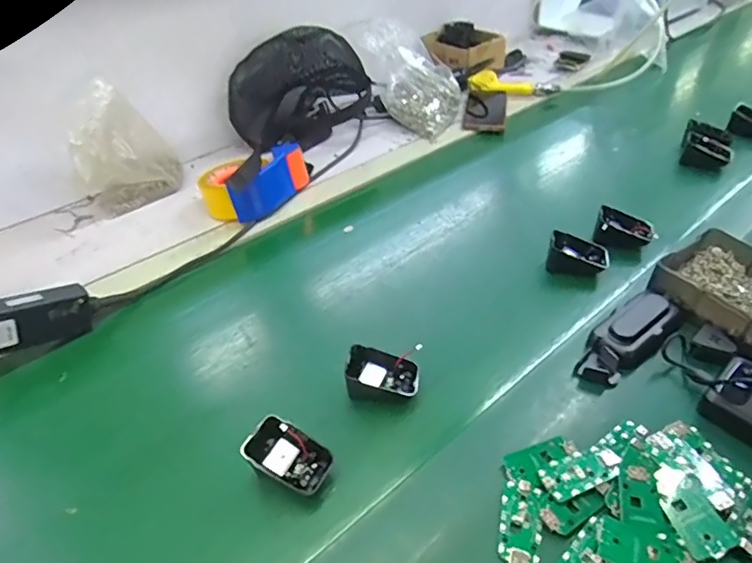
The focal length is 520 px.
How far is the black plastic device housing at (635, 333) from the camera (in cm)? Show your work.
Endpoints: (581, 378), (668, 300)
Real span ≈ 11.8 cm
Apparent span = √((668 - 581)² + (378 - 300)²) = 117 px
Distance = focal length × real span / apparent span = 520 × 11.8 / 117 = 52.4 cm
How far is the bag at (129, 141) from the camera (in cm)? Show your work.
Endpoints: (89, 85), (182, 186)
Real span ≈ 19.8 cm
Apparent span = √((182 - 89)² + (186 - 85)²) = 137 px
Distance = focal length × real span / apparent span = 520 × 19.8 / 137 = 75.2 cm
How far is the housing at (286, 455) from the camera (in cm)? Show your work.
Endpoints: (253, 431), (323, 481)
Real span ≈ 7.1 cm
Apparent span = √((323 - 253)² + (481 - 431)²) = 86 px
Distance = focal length × real span / apparent span = 520 × 7.1 / 86 = 42.9 cm
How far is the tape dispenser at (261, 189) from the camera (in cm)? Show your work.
Endpoints: (205, 203), (307, 169)
Real span ≈ 16.0 cm
Apparent span = √((307 - 205)² + (203 - 169)²) = 108 px
Distance = focal length × real span / apparent span = 520 × 16.0 / 108 = 77.0 cm
